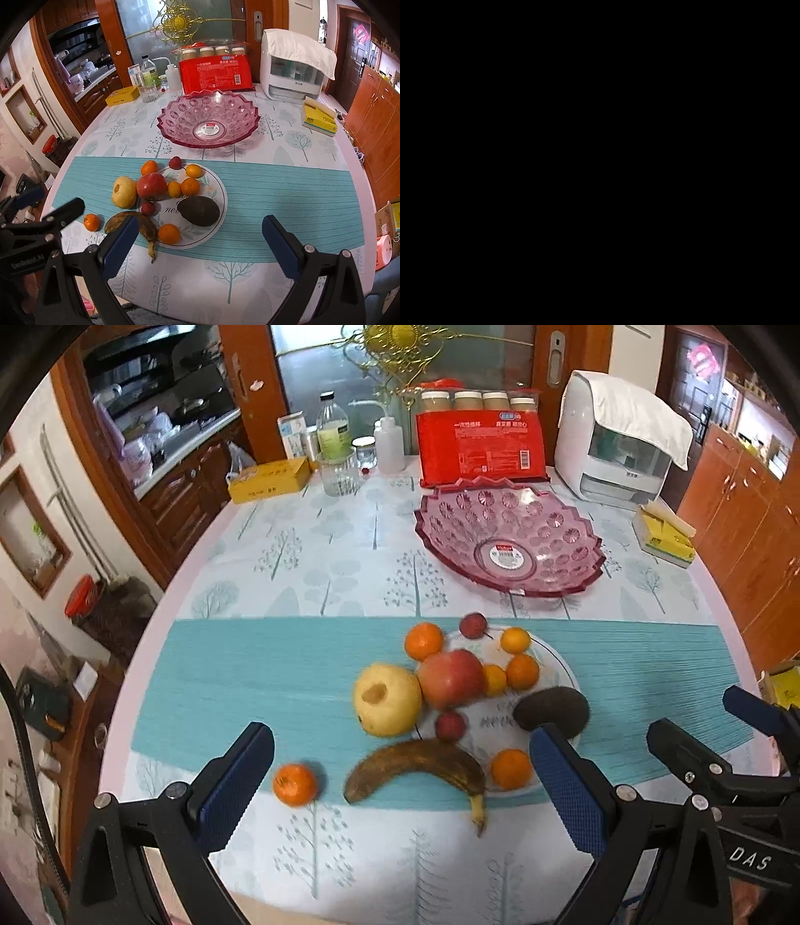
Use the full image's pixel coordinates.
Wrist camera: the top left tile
the avocado at column 200, row 211 breadth ... 79mm
viewer distance to the yellow pear at column 124, row 192 ... 287mm
